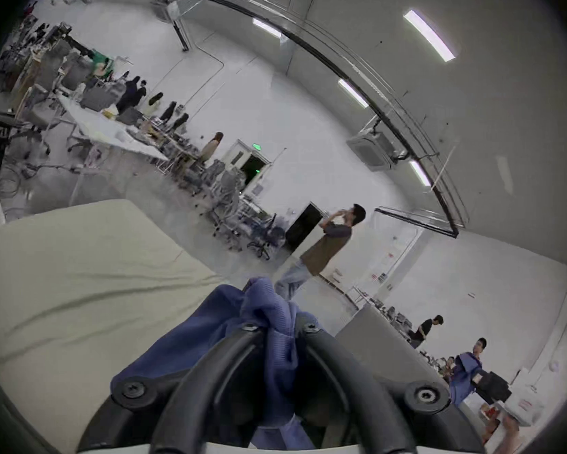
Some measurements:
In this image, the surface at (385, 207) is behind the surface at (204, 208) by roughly 10.1 feet.
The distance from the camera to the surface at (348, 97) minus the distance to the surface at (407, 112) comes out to 5.0 feet.
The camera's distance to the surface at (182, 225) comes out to 9.0 feet.
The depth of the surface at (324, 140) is 22.0 feet.
